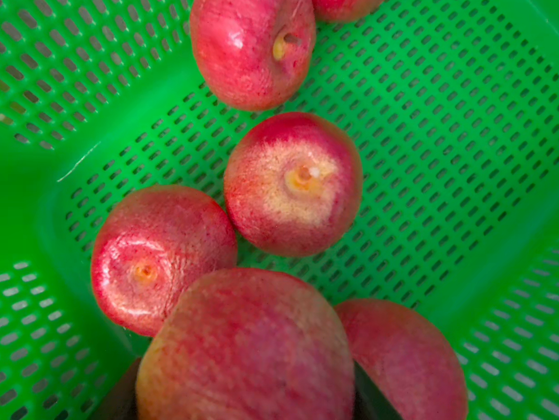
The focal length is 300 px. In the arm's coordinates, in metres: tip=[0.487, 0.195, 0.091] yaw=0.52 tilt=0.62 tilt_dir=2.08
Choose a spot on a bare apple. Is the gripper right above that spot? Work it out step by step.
Bare apple: pixel (244, 330)
Where the gripper would land: (246, 374)
Error right in the image ≈ -0.001 m
Error up in the image ≈ 0.019 m
Image right, in the arm's axes = (cos(yaw), sin(yaw)) = (cos(0.52), sin(0.52)) = (0.868, 0.497)
Image up, in the arm's axes = (-sin(yaw), cos(yaw)) = (-0.497, 0.868)
Move = error right · image right + error up · image up = -0.001 · (0.868, 0.497) + 0.019 · (-0.497, 0.868) = (-0.010, 0.016) m
New position = tip + move = (0.487, 0.195) + (-0.010, 0.016) = (0.477, 0.211) m
Length of the move = √((-0.010)² + 0.016²) = 0.019 m
Lined up (within 0.02 m)? 0.019 < 0.02, so yes
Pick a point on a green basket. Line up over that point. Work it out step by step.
Green basket: pixel (477, 170)
Where the gripper would land: (246, 374)
Error right in the image ≈ 0.132 m
Error up in the image ≈ 0.080 m
Image right, in the arm's axes = (cos(yaw), sin(yaw)) = (cos(0.52), sin(0.52)) = (0.868, 0.497)
Image up, in the arm's axes = (-sin(yaw), cos(yaw)) = (-0.497, 0.868)
Move = error right · image right + error up · image up = 0.132 · (0.868, 0.497) + 0.080 · (-0.497, 0.868) = (0.075, 0.135) m
New position = tip + move = (0.487, 0.195) + (0.075, 0.135) = (0.562, 0.330) m
Length of the move = √(0.075² + 0.135²) = 0.154 m
Lined up before moving (within 0.02 m)? 0.154 ≥ 0.02, so no
